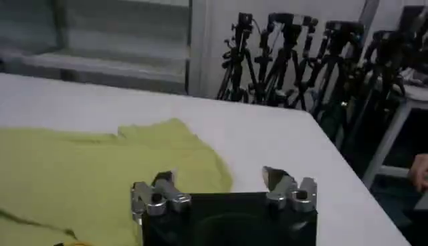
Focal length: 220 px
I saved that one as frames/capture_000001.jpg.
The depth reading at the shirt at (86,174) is 36 cm.
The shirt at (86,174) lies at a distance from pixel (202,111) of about 35 cm.
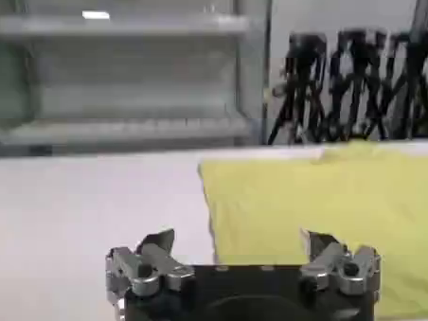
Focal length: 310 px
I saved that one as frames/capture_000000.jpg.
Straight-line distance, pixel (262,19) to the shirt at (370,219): 80 cm.
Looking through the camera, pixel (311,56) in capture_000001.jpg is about 139 cm away.
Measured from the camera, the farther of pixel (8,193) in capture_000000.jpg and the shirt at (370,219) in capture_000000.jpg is pixel (8,193) in capture_000000.jpg.
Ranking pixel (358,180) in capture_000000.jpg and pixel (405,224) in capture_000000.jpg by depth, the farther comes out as pixel (358,180) in capture_000000.jpg.
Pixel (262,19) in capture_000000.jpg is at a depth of 100 cm.
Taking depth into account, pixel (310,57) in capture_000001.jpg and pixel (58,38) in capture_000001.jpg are 162 cm apart.
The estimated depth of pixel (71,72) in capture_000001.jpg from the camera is 154 cm.
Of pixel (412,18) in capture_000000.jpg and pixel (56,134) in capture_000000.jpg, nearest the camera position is pixel (56,134) in capture_000000.jpg.
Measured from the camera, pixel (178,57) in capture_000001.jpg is 147 cm away.
